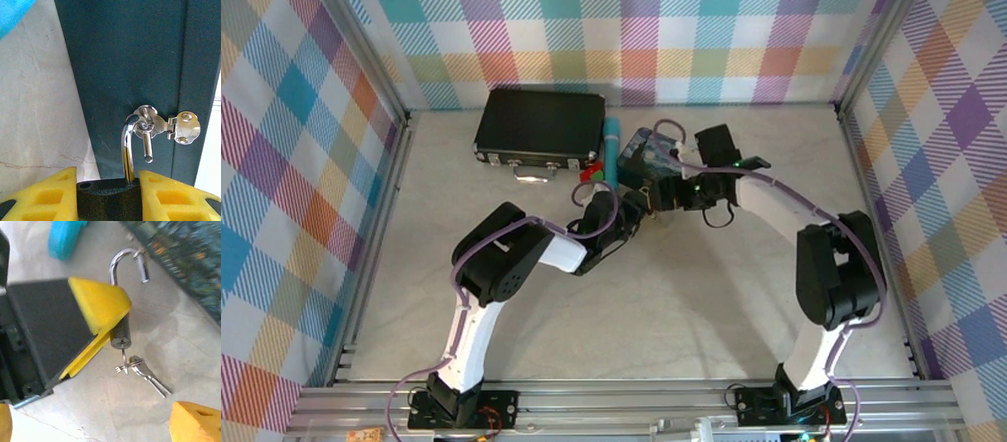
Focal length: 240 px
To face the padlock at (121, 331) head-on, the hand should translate 21 mm to the right and 3 mm up.
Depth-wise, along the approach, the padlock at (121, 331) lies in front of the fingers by 67 mm.
